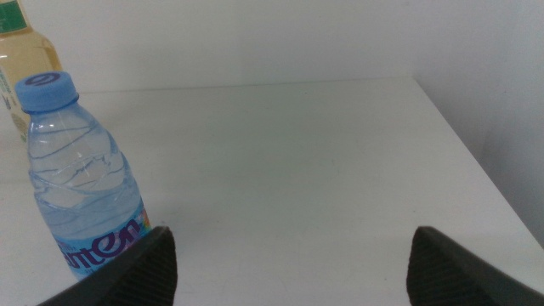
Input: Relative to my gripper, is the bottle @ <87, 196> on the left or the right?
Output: The bottle @ <87, 196> lies to the gripper's left.
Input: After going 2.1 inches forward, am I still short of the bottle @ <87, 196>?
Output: yep
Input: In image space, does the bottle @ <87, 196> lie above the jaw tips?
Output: Yep.
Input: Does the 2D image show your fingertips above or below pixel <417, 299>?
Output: The fingertips appear above pixel <417, 299> in the 2D image.
